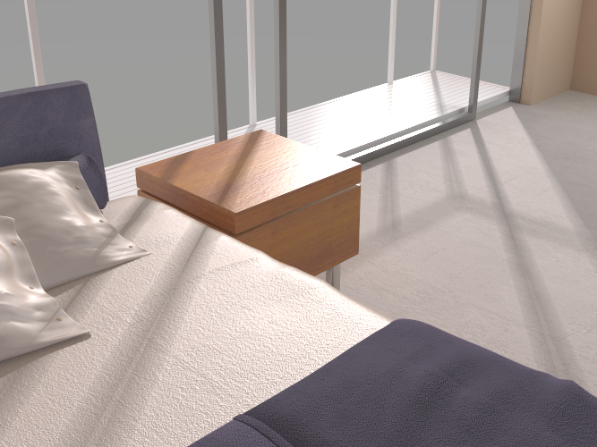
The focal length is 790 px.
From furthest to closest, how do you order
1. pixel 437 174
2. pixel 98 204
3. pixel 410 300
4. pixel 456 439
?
pixel 437 174
pixel 410 300
pixel 98 204
pixel 456 439

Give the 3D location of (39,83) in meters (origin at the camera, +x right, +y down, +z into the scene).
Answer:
(-1.22, -0.66, 3.80)

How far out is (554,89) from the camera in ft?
18.7

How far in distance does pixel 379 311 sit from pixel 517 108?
2.89 metres

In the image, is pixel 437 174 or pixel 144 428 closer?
pixel 144 428

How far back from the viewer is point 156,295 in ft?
6.95

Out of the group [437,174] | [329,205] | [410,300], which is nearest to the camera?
[329,205]

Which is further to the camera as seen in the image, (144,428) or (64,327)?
(64,327)

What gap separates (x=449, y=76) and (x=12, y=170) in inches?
166

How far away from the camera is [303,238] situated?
9.42 feet

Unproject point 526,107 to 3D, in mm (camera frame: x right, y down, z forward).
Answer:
(1602, -813, 5475)

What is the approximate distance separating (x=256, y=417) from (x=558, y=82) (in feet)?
15.6

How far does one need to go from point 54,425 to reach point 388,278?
6.21ft

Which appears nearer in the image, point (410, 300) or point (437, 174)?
point (410, 300)

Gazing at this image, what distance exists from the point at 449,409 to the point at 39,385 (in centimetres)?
89

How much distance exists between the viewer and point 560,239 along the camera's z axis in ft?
12.0

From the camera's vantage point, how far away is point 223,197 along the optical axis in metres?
2.70

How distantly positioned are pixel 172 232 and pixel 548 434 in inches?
51.2

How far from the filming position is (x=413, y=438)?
1566 mm

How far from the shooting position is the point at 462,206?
3.98 m

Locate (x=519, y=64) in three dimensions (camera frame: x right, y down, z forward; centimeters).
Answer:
(155, -111, 546)

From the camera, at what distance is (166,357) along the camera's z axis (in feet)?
6.14

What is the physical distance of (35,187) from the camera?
229 cm
